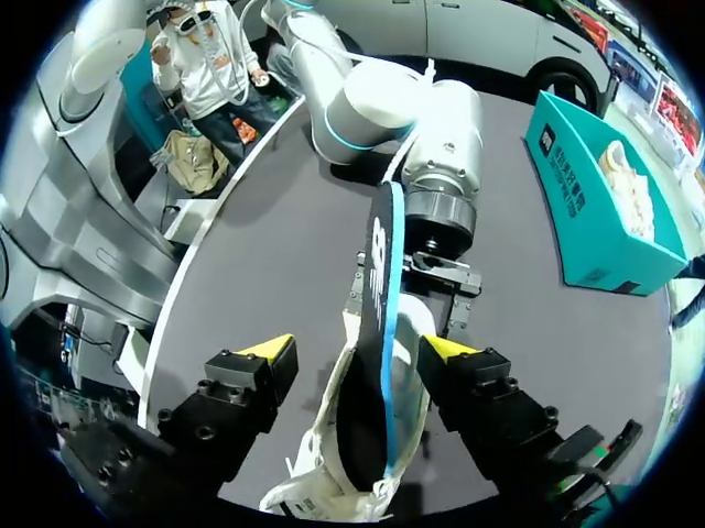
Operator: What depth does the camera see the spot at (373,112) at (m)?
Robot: About 0.230 meters
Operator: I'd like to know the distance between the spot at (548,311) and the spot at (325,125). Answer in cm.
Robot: About 39.7 centimeters
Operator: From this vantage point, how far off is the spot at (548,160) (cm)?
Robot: About 29.6 centimeters
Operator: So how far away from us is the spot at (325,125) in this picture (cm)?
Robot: About 29.1 centimeters
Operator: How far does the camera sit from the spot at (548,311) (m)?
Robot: About 0.225 meters
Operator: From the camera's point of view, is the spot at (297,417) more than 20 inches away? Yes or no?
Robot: No
